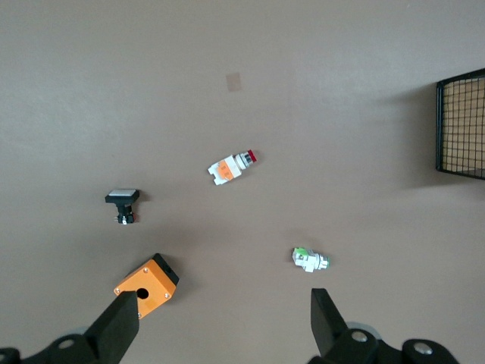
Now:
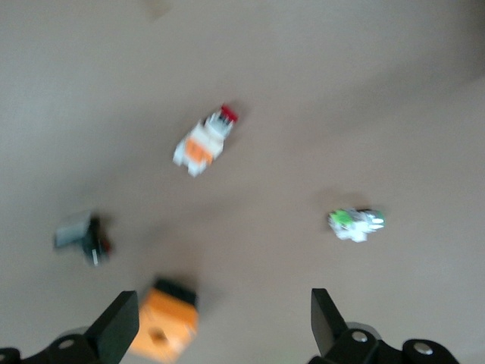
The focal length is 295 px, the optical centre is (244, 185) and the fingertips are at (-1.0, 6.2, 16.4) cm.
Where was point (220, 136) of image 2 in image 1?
[242, 167]
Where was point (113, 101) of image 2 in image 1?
[186, 125]
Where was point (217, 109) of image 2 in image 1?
[246, 151]
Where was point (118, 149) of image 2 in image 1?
[175, 154]
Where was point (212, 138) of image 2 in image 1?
[236, 166]
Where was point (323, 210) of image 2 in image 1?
[290, 243]
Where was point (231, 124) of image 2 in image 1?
[251, 162]
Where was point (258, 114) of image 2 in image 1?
[269, 163]
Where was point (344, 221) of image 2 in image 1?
[302, 253]
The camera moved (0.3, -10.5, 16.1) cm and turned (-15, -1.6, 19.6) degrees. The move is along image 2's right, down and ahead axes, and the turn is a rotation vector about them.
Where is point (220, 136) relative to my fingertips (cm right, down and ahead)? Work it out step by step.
Match in image 1: (242, 167)
Lens distortion: small
Without the rotation = (242, 167) rotated by (15, 1.6, -19.6) degrees = (230, 88)
Parallax in y = 88 - 136 = -48 px
Pixels from centre = 88 - 185 = -97 px
Depth = (focal length * move down - pixels from centre * move ahead) / parallax = (295 * (-10.5) - (-97) * 16.1) / (-48) = (-3097.5 - (-1561.7)) / (-48) = -1535.8 / (-48) = 32.0 cm
Right of the camera = (x - centre x) * depth / focal length = (220 - 244) * 32.0 / 295 = -2.6 cm
Down from the camera = (y - centre y) * depth / focal length = (136 - 185) * 32.0 / 295 = -5.3 cm
From the fingertips = (right, down, depth) - fingertips = (-2.6, -5.3, 32.0) - (-1.0, 6.2, 16.4) = (-1.6, -11.5, 15.6) cm
Is that point where the fingertips would close? no
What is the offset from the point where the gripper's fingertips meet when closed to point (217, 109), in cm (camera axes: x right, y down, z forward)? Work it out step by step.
Match in image 1: (246, 151)
Lens distortion: small
Without the rotation = (246, 151) rotated by (15, 1.6, -19.6) degrees = (228, 70)
Parallax in y = 70 - 109 = -39 px
Pixels from centre = 70 - 185 = -115 px
Depth = (focal length * move down - pixels from centre * move ahead) / parallax = (295 * (-10.5) - (-115) * 16.1) / (-39) = (-3097.5 - (-1851.5)) / (-39) = -1246 / (-39) = 31.9 cm
Right of the camera = (x - centre x) * depth / focal length = (217 - 244) * 31.9 / 295 = -2.9 cm
Down from the camera = (y - centre y) * depth / focal length = (109 - 185) * 31.9 / 295 = -8.2 cm
From the fingertips = (right, down, depth) - fingertips = (-2.9, -8.2, 31.9) - (-1.0, 6.2, 16.4) = (-1.9, -14.4, 15.5) cm
Is that point where the fingertips would close? no
